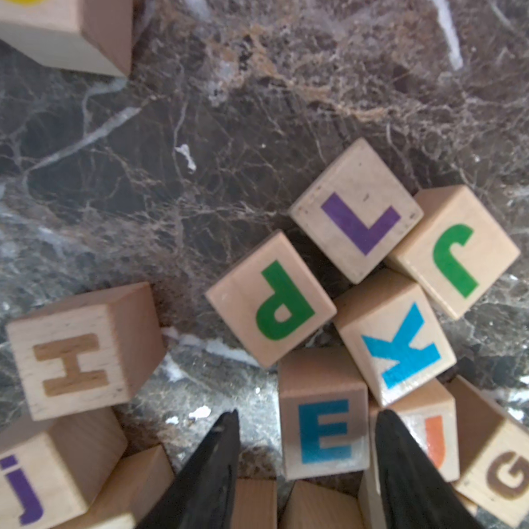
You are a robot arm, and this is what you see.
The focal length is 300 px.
how wide the letter block located at (355, 211) is in inches? Number only.
1.2

What is the depth value of the letter block located at (355, 211) in inches? Number only.
3.5

